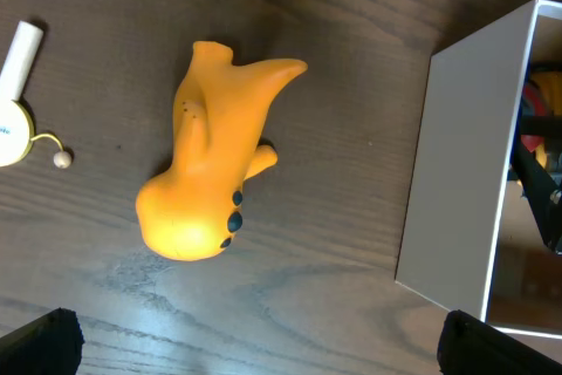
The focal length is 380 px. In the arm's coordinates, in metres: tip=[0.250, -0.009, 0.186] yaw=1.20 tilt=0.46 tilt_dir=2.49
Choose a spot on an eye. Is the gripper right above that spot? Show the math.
Eye: at (234, 220)
Going straight down, the gripper lands at: (221, 247)
Offset right in the picture ≈ 0.009 m
Offset up in the picture ≈ 0.016 m
Picture right, in the arm's axes = (cos(yaw), sin(yaw)) = (cos(1.20), sin(1.20)) = (0.362, 0.932)
Picture up, in the arm's axes = (-sin(yaw), cos(yaw)) = (-0.932, 0.362)
Move = offset right · picture right + offset up · picture up = 0.009 · (0.362, 0.932) + 0.016 · (-0.932, 0.362) = (-0.012, 0.014) m
Goal = tip + move = (0.250, -0.009) + (-0.012, 0.014) = (0.238, 0.005) m
Length of the move = √((-0.012)² + 0.014²) = 0.018 m
Lined up (within 0.02 m)? 0.018 < 0.02, so yes
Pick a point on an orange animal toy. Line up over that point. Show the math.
Orange animal toy: at (190, 197)
Going straight down, the gripper lands at: (221, 247)
Offset right in the picture ≈ -0.019 m
Offset up in the picture ≈ 0.031 m
Picture right, in the arm's axes = (cos(yaw), sin(yaw)) = (cos(1.20), sin(1.20)) = (0.362, 0.932)
Picture up, in the arm's axes = (-sin(yaw), cos(yaw)) = (-0.932, 0.362)
Move = offset right · picture right + offset up · picture up = -0.019 · (0.362, 0.932) + 0.031 · (-0.932, 0.362) = (-0.036, -0.006) m
Goal = tip + move = (0.250, -0.009) + (-0.036, -0.006) = (0.214, -0.015) m
Length of the move = √((-0.036)² + (-0.006)²) = 0.036 m
Lined up to begin with (within 0.02 m)? 0.036 ≥ 0.02, so no
